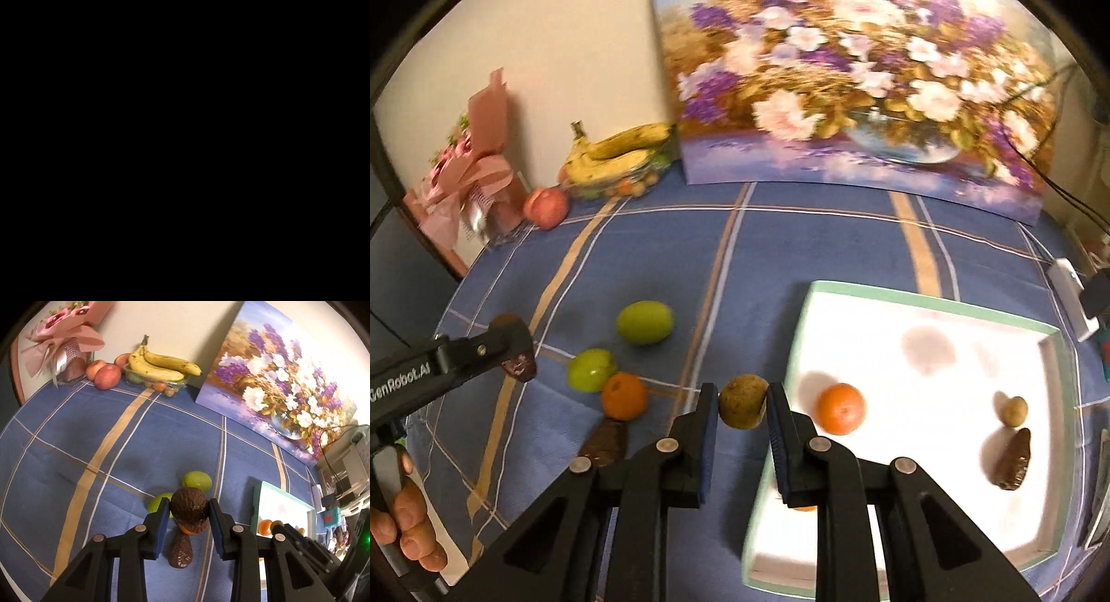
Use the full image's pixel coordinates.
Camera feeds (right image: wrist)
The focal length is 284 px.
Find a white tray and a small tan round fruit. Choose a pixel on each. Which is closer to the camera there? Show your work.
White tray: pixel (925, 306), depth ≈ 20.3 cm
Small tan round fruit: pixel (744, 402), depth ≈ 11.8 cm
Compare the depths: 11.8 < 20.3
Closer: small tan round fruit
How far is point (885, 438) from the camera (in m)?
0.172
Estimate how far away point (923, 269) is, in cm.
23.6
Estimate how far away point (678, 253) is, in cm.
30.4
